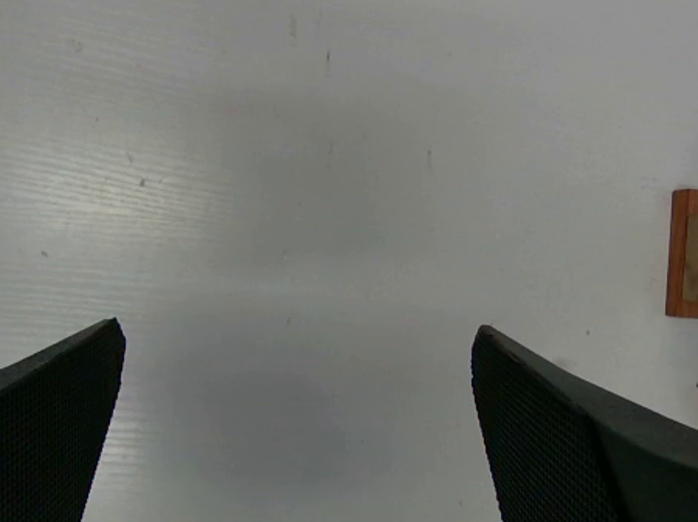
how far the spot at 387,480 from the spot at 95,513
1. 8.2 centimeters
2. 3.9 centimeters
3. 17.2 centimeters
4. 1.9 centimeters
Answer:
3
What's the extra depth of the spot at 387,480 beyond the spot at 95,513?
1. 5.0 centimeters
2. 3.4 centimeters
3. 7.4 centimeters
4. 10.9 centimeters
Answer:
1
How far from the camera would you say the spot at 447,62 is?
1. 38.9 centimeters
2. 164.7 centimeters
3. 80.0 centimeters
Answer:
1
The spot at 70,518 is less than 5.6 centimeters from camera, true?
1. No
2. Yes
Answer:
1
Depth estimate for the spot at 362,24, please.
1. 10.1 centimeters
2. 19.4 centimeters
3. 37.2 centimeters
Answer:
3
